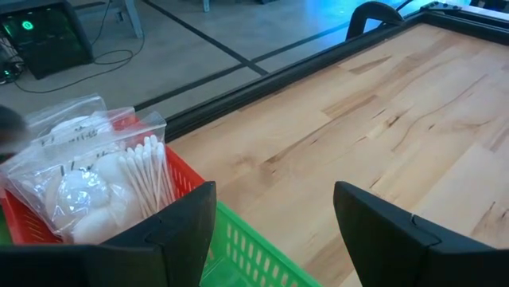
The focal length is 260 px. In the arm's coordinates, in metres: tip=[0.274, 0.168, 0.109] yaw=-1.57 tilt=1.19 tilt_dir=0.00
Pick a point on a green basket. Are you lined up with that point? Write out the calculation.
Green basket: at (246, 263)
Spot straight below the gripper: (275, 259)
Offset right in the picture ≈ -0.019 m
Offset up in the picture ≈ 0.010 m
Picture right, in the arm's axes = (cos(yaw), sin(yaw)) = (cos(-1.57), sin(-1.57)) = (0.001, -1.000)
Picture up, in the arm's axes = (-sin(yaw), cos(yaw)) = (1.000, 0.001)
Move = offset right × picture right + offset up × picture up = -0.019 × (0.001, -1.000) + 0.010 × (1.000, 0.001) = (0.010, 0.019) m
New position = tip + move = (0.274, 0.168) + (0.010, 0.019) = (0.284, 0.187) m
Distance to move = √(0.010² + 0.019²) = 0.021 m
Lined up (within 0.02 m)? 0.021 ≥ 0.02, so no
